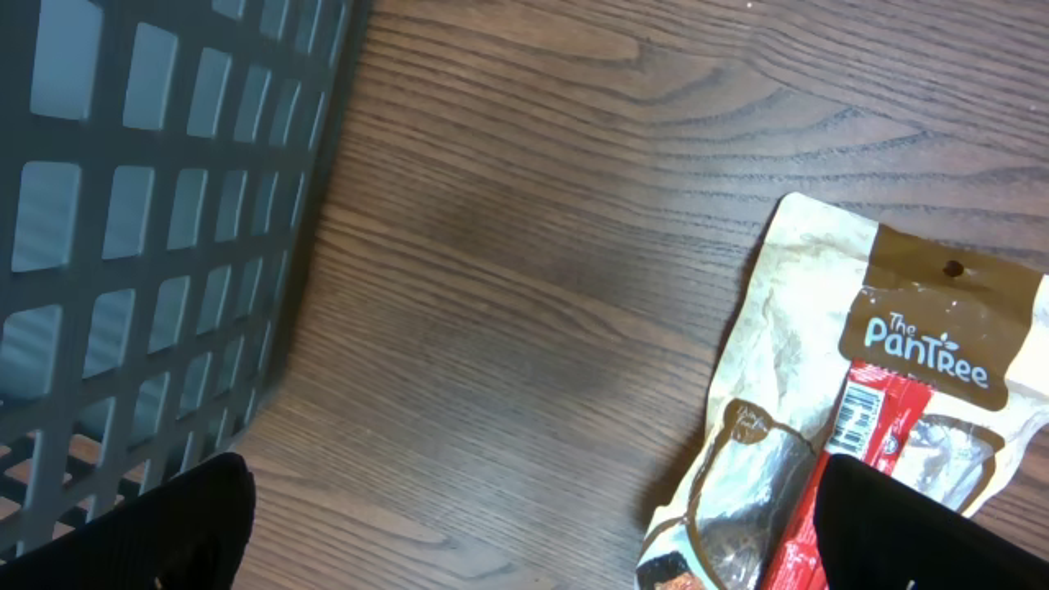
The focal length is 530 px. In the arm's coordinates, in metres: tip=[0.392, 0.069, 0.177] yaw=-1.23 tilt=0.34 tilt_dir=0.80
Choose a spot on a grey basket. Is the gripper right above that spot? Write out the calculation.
Grey basket: at (169, 138)
Spot straight below the gripper: (579, 311)
Offset right in the picture ~ -0.106 m
Offset up in the picture ~ 0.067 m
Picture right, in the arm's axes = (cos(yaw), sin(yaw)) = (cos(-1.23), sin(-1.23)) = (0.334, -0.942)
Picture up, in the arm's axes = (-sin(yaw), cos(yaw)) = (0.942, 0.334)
Move = offset right * picture right + offset up * picture up = -0.106 * (0.334, -0.942) + 0.067 * (0.942, 0.334) = (0.028, 0.122) m
New position = tip + move = (0.392, 0.069) + (0.028, 0.122) = (0.420, 0.191) m
Length of the move = sqrt(0.028**2 + 0.122**2) = 0.125 m
Lined up (within 0.02 m)? 0.125 >= 0.02, so no
